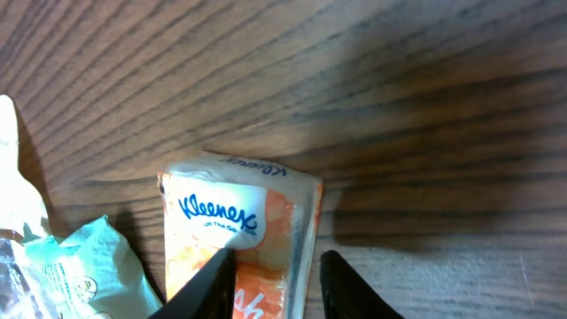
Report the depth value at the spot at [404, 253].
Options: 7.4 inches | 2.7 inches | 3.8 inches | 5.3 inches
3.8 inches

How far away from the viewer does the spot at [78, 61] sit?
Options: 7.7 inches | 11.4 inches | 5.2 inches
5.2 inches

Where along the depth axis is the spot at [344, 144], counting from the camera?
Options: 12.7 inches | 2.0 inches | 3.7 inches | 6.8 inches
3.7 inches

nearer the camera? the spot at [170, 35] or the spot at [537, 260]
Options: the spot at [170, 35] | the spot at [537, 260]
the spot at [537, 260]

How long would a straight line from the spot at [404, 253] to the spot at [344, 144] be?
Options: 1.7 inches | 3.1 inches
1.7 inches

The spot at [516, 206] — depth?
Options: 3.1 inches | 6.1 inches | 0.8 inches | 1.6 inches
3.1 inches

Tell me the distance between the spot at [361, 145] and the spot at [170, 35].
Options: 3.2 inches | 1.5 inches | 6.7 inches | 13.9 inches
3.2 inches

